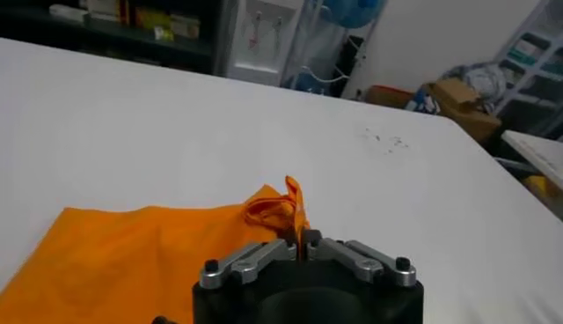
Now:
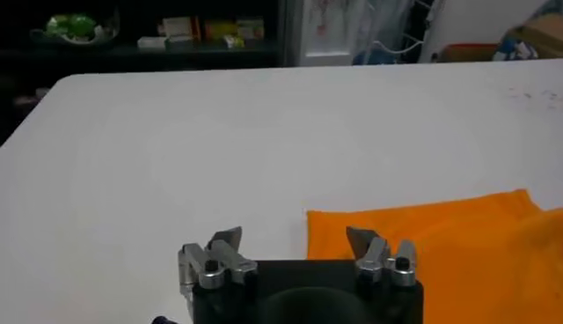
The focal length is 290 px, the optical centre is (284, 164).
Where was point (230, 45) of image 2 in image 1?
[159, 37]
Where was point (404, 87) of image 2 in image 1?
[271, 109]
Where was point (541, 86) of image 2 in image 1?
[393, 132]
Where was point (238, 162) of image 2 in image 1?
[46, 149]
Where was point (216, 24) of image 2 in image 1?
[148, 12]
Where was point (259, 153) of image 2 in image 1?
[76, 144]
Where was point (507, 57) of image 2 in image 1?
[416, 107]
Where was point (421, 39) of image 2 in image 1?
[348, 74]
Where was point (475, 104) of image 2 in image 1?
[328, 136]
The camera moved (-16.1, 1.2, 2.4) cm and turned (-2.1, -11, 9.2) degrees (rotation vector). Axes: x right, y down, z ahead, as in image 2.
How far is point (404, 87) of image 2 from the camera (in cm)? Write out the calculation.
Same point in image 1: (271, 109)
Lens distortion: small
Corrected for the turn = (271, 109) rotated by (2.1, 11, -9.2) degrees = (317, 96)
Shift in x = 317 - 404 = -87 px
Pixels from centre = 317 - 284 = 33 px
Depth = (focal length · move right - pixels from centre · move ahead) / shift = (290 · (-16.1) - 33 · 2.4) / (-87) = (-4669 - 79.2) / (-87) = -4748.2 / (-87) = 54.6 cm
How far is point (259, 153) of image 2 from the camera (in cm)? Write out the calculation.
Same point in image 1: (76, 144)
Lens distortion: small
Corrected for the turn = (76, 144) rotated by (2.1, 11, -9.2) degrees = (149, 162)
Shift in x = 149 - 259 = -110 px
Pixels from centre = 149 - 284 = -135 px
Depth = (focal length · move right - pixels from centre · move ahead) / shift = (290 · (-16.1) - (-135) · 2.4) / (-110) = (-4669 - (-324)) / (-110) = -4345 / (-110) = 39.5 cm
